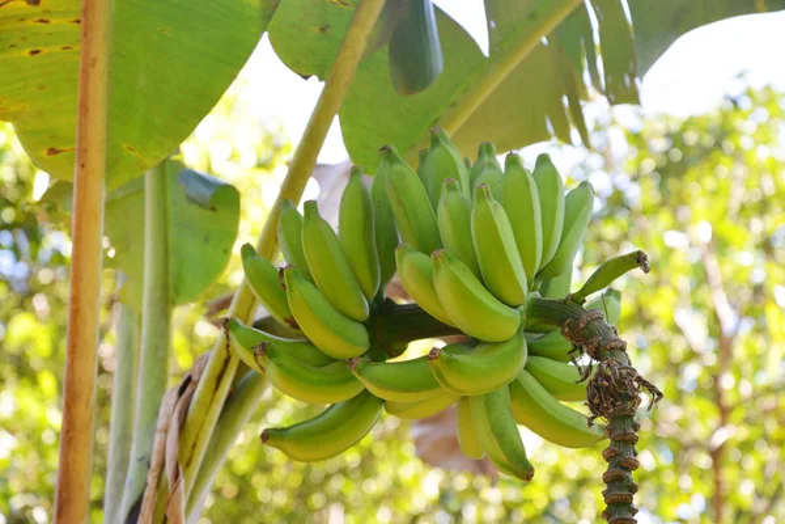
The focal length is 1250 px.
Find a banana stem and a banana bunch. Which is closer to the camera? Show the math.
Banana stem: pixel (152, 333), depth ≈ 158.2 cm
Banana bunch: pixel (450, 282), depth ≈ 113.1 cm
Compare the depths: 113.1 < 158.2
Closer: banana bunch
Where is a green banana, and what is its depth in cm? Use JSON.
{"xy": [359, 233], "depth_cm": 128.0}
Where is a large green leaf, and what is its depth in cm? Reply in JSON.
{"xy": [186, 232], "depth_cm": 171.7}
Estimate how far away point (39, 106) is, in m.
1.534
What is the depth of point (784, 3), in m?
1.681
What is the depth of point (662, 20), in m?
1.686
